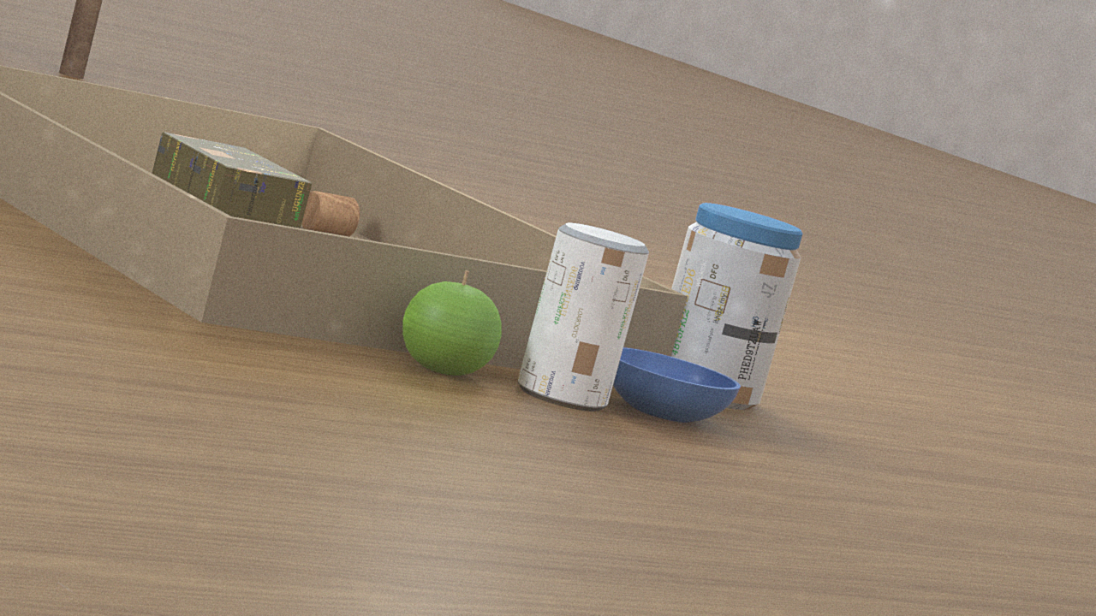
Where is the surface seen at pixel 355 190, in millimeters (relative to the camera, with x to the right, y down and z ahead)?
(-172, -106, 2652)

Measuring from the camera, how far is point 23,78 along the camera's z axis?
255.3cm

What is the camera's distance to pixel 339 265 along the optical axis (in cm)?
207.4

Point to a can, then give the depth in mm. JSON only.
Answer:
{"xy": [582, 317], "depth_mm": 2061}

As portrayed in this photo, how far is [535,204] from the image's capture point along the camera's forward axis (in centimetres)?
325.6

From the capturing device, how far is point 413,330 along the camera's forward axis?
205.4 centimetres

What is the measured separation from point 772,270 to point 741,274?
0.083ft

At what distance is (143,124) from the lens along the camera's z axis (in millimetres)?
2626

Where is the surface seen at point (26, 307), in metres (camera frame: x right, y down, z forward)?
(-0.338, 0.000, 1.916)

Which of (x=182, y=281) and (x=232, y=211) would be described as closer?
(x=182, y=281)

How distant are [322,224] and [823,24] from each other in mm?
4093

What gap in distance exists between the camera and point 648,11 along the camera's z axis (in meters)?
7.042

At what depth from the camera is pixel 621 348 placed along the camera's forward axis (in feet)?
6.849

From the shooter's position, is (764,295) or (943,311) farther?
(943,311)

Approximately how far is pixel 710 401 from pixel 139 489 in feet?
2.224

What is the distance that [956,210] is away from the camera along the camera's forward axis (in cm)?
473.4

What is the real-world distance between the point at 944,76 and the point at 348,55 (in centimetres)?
199.1

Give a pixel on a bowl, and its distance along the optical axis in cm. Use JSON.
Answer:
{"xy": [672, 387], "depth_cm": 210.1}
